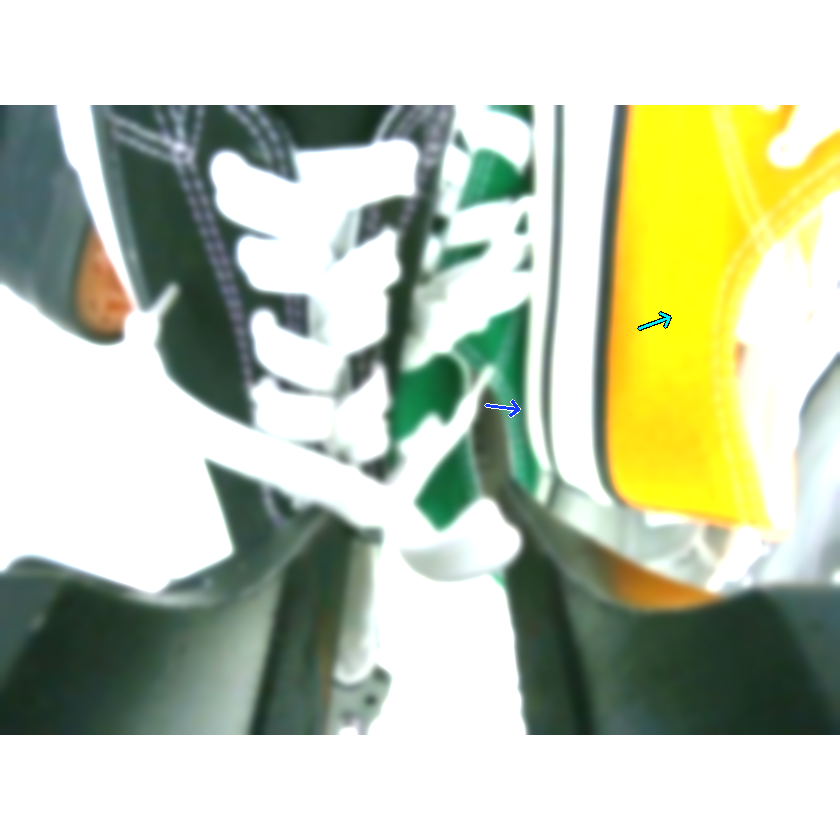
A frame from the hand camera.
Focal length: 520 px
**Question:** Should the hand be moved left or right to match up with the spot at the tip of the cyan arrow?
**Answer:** right

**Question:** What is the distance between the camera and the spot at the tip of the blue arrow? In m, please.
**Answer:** 0.171

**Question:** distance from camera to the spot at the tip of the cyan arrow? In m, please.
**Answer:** 0.134

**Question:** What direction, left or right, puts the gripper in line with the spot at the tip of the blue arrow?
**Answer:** right

